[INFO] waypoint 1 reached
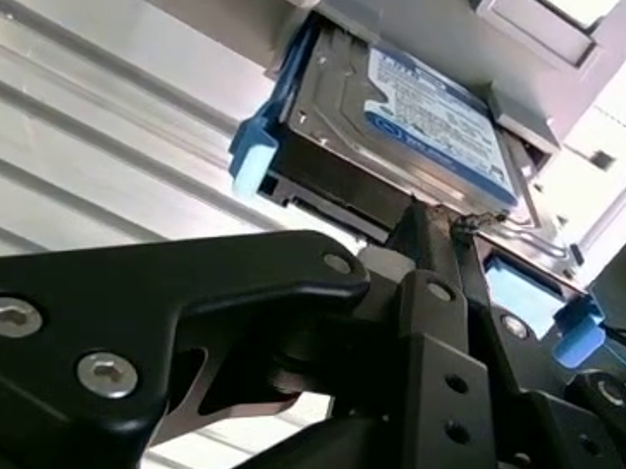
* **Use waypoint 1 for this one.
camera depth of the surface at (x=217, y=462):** 455 mm.
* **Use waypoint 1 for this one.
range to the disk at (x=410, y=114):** 233 mm.
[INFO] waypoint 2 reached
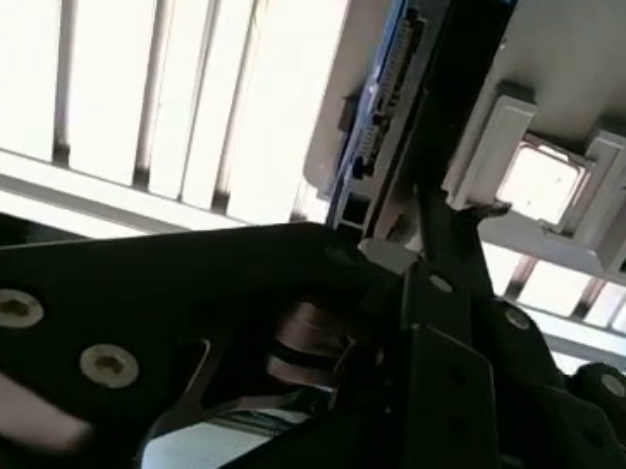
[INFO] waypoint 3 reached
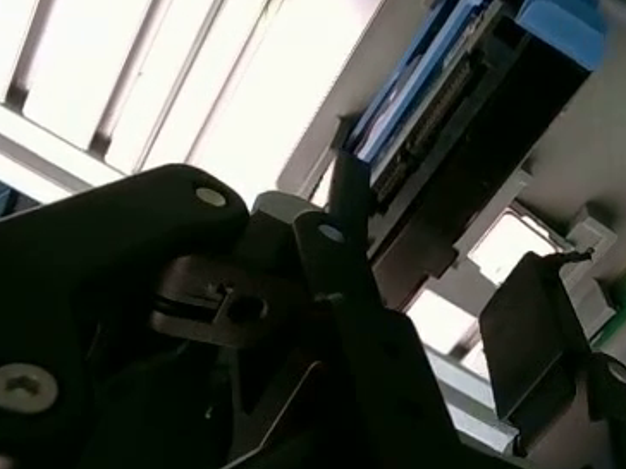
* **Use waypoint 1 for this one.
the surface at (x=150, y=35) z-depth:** 325 mm.
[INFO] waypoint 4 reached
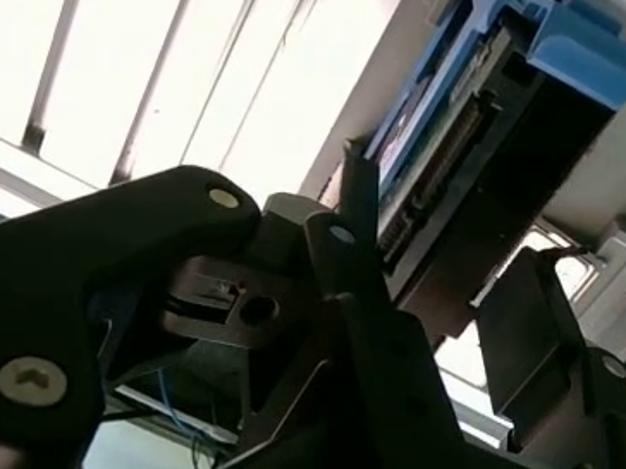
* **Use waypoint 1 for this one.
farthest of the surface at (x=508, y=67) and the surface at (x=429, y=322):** The surface at (x=508, y=67).
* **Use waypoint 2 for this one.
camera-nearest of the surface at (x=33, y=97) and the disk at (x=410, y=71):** The disk at (x=410, y=71).
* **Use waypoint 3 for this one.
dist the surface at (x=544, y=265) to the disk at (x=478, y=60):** 47 mm.
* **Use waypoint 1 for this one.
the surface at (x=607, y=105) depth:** 318 mm.
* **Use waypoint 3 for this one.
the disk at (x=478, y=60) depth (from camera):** 130 mm.
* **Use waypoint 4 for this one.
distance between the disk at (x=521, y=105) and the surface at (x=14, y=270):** 81 mm.
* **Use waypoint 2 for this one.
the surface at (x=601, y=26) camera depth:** 275 mm.
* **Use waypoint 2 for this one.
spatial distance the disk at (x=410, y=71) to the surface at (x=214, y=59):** 179 mm.
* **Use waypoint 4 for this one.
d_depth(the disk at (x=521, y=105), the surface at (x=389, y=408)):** 37 mm.
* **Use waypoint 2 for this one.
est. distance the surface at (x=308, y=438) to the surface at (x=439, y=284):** 50 mm.
